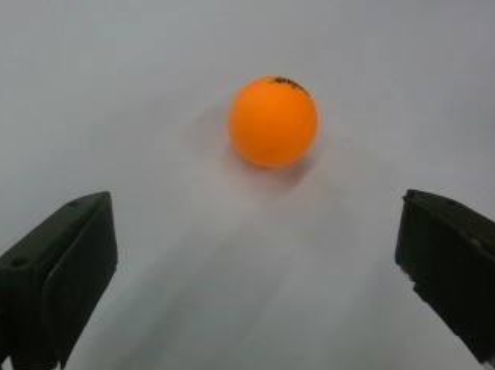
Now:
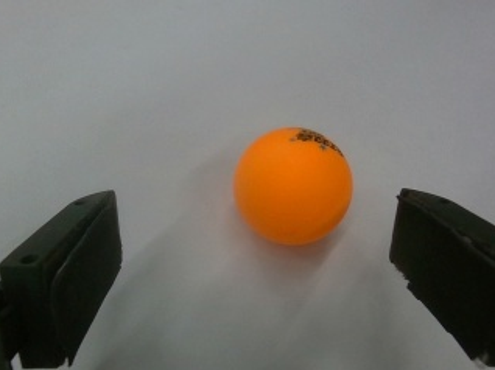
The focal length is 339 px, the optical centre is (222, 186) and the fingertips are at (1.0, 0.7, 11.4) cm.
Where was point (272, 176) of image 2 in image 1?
[257, 110]
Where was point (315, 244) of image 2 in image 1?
[290, 165]
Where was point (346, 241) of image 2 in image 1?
[317, 171]
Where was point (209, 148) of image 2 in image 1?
[206, 104]
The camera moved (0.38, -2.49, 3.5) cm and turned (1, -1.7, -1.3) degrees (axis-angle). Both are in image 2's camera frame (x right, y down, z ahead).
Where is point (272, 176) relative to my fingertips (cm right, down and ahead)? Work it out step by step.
Same point in image 1: (257, 110)
Lens distortion: small
Corrected for the turn = (257, 110) rotated by (-1, 1.7, 1.3) degrees = (269, 117)
Shift in y = 117 - 176 = -59 px
Pixels from centre = 117 - 186 = -69 px
Depth = (focal length · move down - pixels from centre · move ahead) / shift = (339 · (-2.49) - (-69) · 3.5) / (-59) = (-844.11 - (-241.5)) / (-59) = -602.61 / (-59) = 10.2 cm
Right of the camera = (x - centre x) · depth / focal length = (272 - 222) · 10.2 / 339 = 1.5 cm
Down from the camera = (y - centre y) · depth / focal length = (176 - 186) · 10.2 / 339 = -0.3 cm
Offset = (right, down, depth) - fingertips = (1.5, -0.3, 10.2) - (1.0, 0.7, 11.4) = (0.5, -1.0, -1.2) cm
Between the fingers? maybe
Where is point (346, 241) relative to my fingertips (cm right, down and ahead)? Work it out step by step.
Same point in image 1: (317, 171)
Lens distortion: small
Corrected for the turn = (317, 171) rotated by (-1, 1.7, 1.3) degrees = (328, 179)
Shift in y = 179 - 241 = -62 px
Pixels from centre = 179 - 186 = -7 px
Depth = (focal length · move down - pixels from centre · move ahead) / shift = (339 · (-2.49) - (-7) · 3.5) / (-62) = (-844.11 - (-24.5)) / (-62) = -819.61 / (-62) = 13.2 cm
Right of the camera = (x - centre x) · depth / focal length = (346 - 222) · 13.2 / 339 = 4.8 cm
Down from the camera = (y - centre y) · depth / focal length = (241 - 186) · 13.2 / 339 = 2.1 cm
Offset = (right, down, depth) - fingertips = (4.8, 2.1, 13.2) - (1.0, 0.7, 11.4) = (3.8, 1.4, 1.8) cm
Between the fingers? no
